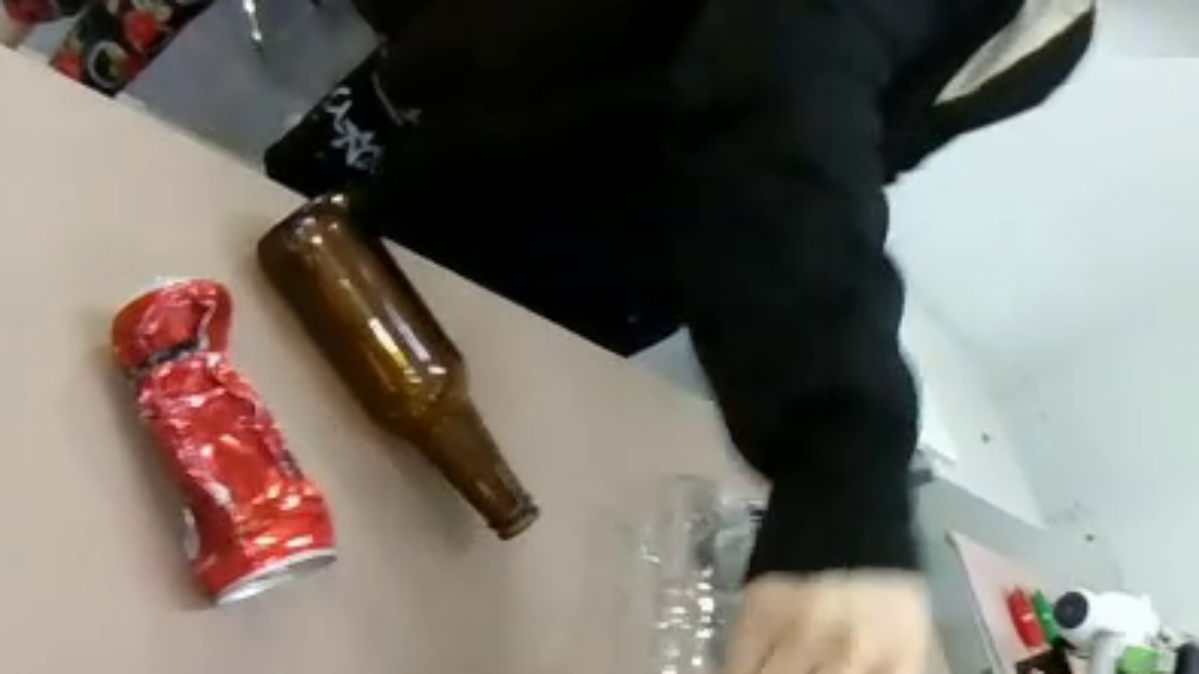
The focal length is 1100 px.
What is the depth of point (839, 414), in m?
0.488
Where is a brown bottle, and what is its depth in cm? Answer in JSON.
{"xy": [368, 320], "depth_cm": 50.6}
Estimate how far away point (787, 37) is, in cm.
56.4
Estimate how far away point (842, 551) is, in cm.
45.6
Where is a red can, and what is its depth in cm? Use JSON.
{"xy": [256, 514], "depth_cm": 38.9}
